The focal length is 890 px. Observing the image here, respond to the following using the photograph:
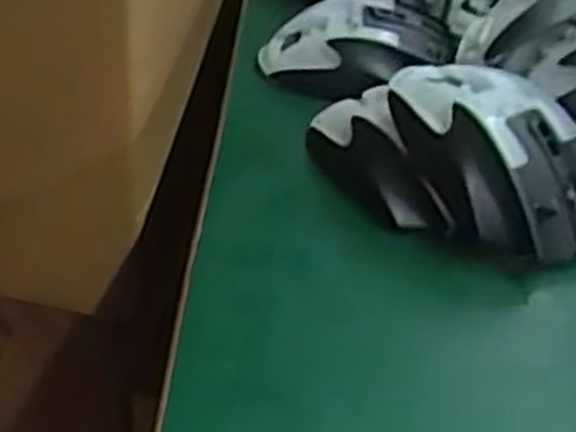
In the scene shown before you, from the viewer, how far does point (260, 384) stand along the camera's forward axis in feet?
1.12

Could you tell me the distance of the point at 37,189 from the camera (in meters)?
0.56

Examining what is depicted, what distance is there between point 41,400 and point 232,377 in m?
0.50

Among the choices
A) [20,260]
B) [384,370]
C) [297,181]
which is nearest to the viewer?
[384,370]

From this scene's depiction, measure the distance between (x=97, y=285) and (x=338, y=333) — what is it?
0.955 ft

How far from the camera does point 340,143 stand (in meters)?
0.44

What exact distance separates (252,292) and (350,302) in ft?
0.14

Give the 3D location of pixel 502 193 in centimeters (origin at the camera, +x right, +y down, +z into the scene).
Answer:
(9.2, -1.0, 39.2)

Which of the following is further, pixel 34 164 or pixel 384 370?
pixel 34 164

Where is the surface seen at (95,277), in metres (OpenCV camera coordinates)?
(-0.133, 0.042, 0.610)

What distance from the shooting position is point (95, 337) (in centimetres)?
68.3

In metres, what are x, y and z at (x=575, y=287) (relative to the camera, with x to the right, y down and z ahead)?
(0.123, 0.030, 0.393)

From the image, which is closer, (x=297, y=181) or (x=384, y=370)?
(x=384, y=370)

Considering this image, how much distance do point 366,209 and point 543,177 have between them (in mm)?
80

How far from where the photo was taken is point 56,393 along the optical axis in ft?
2.57

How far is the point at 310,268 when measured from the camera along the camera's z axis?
0.40m

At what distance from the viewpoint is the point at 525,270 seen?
0.39 metres

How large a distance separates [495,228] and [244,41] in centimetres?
23.1

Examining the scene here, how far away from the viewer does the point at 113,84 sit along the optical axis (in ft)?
1.58

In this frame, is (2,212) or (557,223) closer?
(557,223)

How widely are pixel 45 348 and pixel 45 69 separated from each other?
0.30 metres

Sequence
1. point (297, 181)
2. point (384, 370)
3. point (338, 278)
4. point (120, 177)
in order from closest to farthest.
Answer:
1. point (384, 370)
2. point (338, 278)
3. point (297, 181)
4. point (120, 177)

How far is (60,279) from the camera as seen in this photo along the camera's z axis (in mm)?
617
